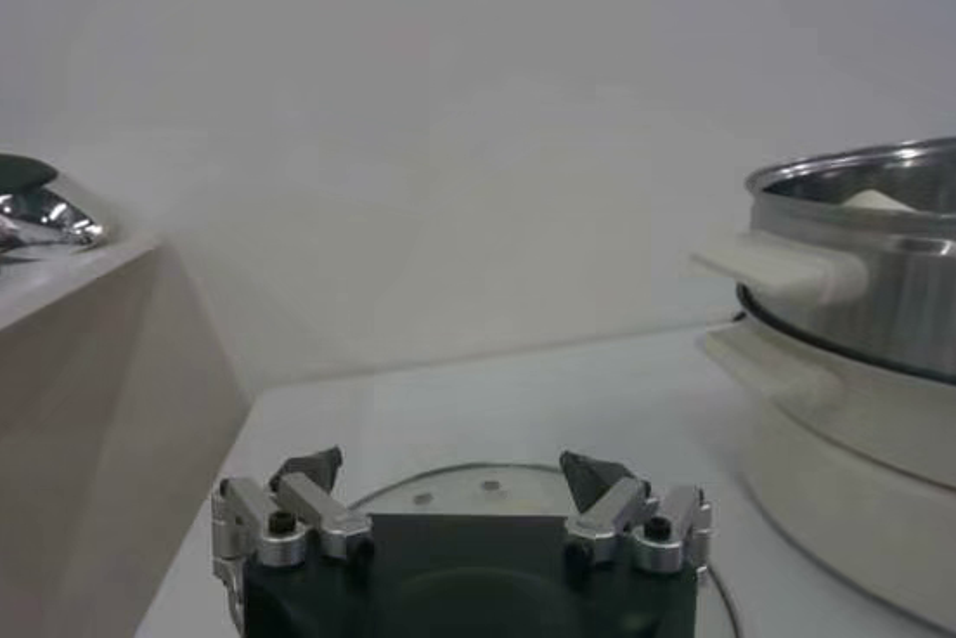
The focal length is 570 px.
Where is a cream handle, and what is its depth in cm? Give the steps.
Location: (794, 271)
Edge pixels: (705, 249), (863, 289)
Size in the image = √((863 - 705)² + (289 - 249)²) = 163 px
Real size ≈ 8.1 cm
Depth = focal length · real size / size in the image = 570 · 8.1 / 163 = 28.3 cm
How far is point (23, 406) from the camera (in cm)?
69.8
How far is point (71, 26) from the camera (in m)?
0.562
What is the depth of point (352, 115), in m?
0.600
